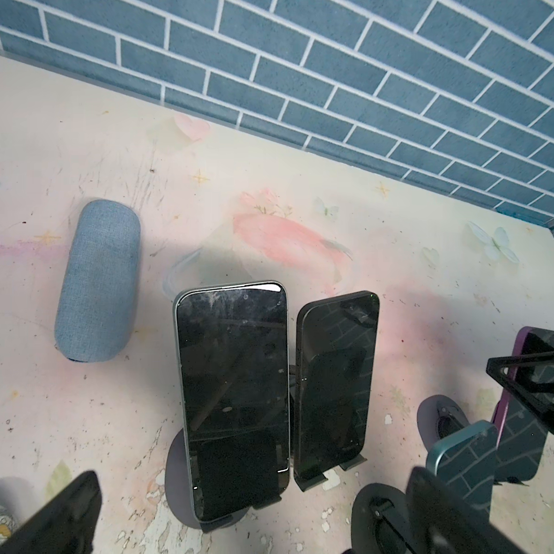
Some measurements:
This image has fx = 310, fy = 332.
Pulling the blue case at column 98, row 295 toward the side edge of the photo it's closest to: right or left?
left

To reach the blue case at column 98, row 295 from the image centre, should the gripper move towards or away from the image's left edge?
towards

